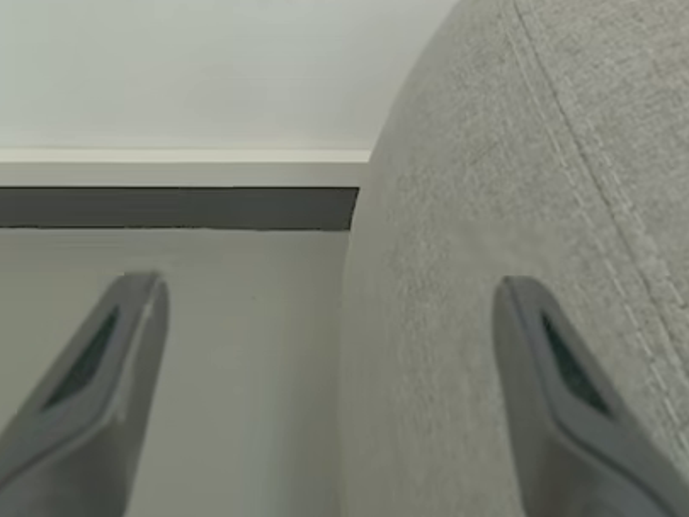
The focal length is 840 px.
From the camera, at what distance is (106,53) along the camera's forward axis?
21.08 inches

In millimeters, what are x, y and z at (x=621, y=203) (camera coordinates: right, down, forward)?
(59, -12, 177)

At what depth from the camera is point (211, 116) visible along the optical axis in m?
0.570

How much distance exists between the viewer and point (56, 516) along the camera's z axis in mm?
79

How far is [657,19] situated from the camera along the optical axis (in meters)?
0.214

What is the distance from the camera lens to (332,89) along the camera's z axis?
0.562m

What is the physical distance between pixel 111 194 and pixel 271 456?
23.4 cm

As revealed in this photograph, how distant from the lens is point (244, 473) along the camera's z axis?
48.6 centimetres

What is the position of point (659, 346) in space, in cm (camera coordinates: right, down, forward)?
(5.7, 1.6, 15.2)

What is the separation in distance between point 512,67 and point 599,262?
82 mm

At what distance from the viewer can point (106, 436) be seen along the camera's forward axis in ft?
0.278

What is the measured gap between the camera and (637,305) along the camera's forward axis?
0.161 meters

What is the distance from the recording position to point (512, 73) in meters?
0.232

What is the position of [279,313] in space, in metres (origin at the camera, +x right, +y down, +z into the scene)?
(-0.046, 0.038, 0.581)
